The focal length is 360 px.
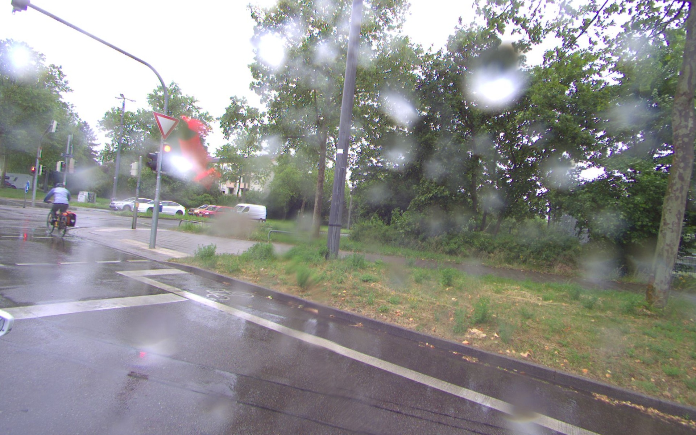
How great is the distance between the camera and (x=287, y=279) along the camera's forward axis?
7.69 metres

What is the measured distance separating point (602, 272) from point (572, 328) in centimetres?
905

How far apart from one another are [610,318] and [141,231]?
17.3 meters

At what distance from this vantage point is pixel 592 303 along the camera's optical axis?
6.73m

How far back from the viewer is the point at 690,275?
1242cm

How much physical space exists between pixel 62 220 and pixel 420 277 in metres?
10.9

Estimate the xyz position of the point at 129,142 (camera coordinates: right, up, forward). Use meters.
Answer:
(-26.36, 9.80, 42.91)

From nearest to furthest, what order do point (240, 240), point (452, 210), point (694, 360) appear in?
1. point (694, 360)
2. point (240, 240)
3. point (452, 210)

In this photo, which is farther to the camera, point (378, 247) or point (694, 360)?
point (378, 247)

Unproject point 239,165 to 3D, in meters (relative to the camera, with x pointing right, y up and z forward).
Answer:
(-15.47, 8.30, 50.07)

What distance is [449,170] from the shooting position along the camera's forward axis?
16.7 m

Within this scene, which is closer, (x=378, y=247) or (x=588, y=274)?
(x=588, y=274)

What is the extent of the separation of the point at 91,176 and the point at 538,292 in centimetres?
8239

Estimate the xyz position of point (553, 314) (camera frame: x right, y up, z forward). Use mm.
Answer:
(3584, -1482, 6297)

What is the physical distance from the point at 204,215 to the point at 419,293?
3373 centimetres

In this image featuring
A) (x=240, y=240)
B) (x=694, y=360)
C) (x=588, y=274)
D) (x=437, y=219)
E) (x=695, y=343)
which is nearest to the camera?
(x=694, y=360)

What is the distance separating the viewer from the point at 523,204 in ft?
51.2

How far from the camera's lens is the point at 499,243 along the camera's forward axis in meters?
14.5

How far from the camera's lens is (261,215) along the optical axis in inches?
1905

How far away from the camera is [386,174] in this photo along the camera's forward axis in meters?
34.5

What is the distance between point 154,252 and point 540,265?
1310cm

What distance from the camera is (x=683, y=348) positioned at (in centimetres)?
513

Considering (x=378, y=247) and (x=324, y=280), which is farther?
(x=378, y=247)
